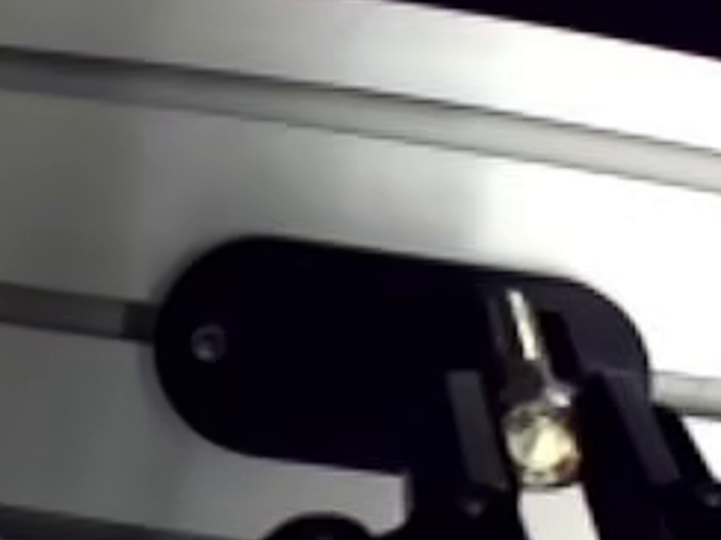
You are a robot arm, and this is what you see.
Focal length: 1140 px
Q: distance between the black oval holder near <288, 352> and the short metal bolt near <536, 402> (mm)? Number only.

66

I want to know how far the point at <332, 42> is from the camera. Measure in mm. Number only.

231

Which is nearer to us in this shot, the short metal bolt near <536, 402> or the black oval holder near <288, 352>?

short metal bolt

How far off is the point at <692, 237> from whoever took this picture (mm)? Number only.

240

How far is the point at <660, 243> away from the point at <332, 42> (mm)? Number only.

82

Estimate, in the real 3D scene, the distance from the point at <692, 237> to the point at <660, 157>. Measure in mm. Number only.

19

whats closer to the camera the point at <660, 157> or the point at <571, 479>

point at <571, 479>

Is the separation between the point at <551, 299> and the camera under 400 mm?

yes

